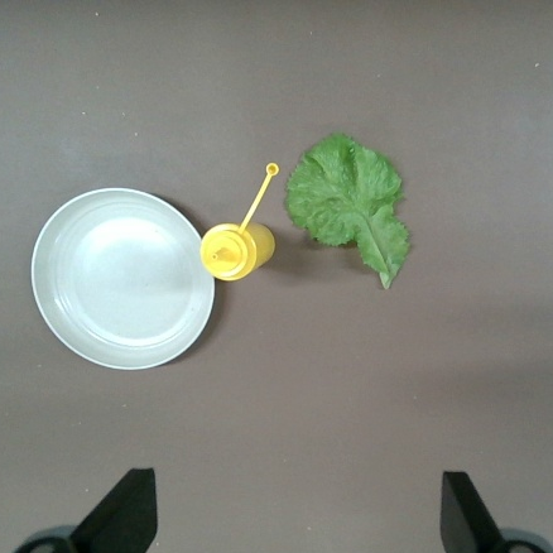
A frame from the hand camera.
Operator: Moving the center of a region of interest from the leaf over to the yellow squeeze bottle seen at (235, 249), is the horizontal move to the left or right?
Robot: left
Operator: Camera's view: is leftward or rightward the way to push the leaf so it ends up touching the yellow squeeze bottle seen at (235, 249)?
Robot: leftward
